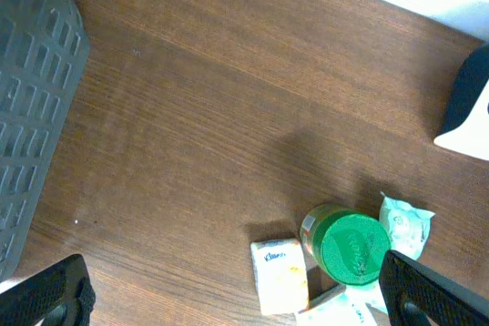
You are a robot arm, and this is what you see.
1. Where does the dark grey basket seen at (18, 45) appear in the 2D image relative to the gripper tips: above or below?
above
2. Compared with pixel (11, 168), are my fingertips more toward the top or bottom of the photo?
bottom
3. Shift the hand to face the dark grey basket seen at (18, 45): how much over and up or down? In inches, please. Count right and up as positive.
[-6.5, 2.2]
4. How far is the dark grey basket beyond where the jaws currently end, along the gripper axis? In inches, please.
6.6
